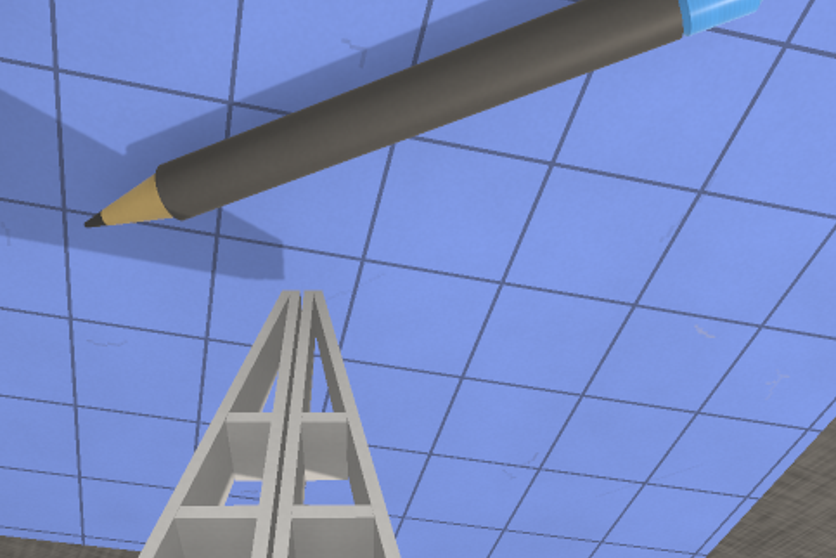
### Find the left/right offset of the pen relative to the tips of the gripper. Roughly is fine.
right 2 cm

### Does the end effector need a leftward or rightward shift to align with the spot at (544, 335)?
right

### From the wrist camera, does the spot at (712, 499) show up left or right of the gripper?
right

